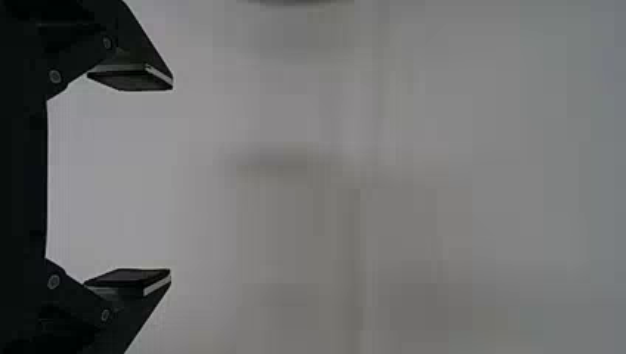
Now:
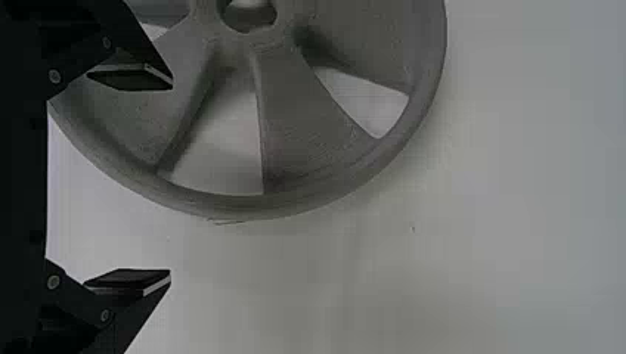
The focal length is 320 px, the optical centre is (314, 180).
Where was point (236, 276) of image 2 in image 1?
[272, 47]
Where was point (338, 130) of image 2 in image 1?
out of view
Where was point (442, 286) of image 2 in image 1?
[476, 48]
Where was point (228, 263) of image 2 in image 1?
[263, 36]
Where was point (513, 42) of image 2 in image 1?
out of view
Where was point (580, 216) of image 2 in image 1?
out of view
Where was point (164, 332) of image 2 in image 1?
[210, 101]
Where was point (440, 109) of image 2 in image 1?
out of view
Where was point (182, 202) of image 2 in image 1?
out of view
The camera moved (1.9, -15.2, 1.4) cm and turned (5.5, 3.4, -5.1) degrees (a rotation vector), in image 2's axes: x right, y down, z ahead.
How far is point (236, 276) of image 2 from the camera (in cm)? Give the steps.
Match in image 1: (272, 47)
Lens distortion: small
Corrected for the turn = (272, 47) rotated by (-5.5, -3.4, 5.1) degrees = (265, 77)
Disparity in y = 77 − 276 = -199 px
Pixels from centre = 77 − 180 = -103 px
Depth = (focal length × move down − pixels from centre × move ahead) ÷ disparity = (320 × (-15.2) − (-103) × 1.4) ÷ (-199) = (-4864 − (-144.2)) ÷ (-199) = -4719.8 ÷ (-199) = 23.7 cm
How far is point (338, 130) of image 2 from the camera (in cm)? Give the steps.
Match in image 1: out of view, so can't triangulate
Depth by eye ≈ 24.2 cm
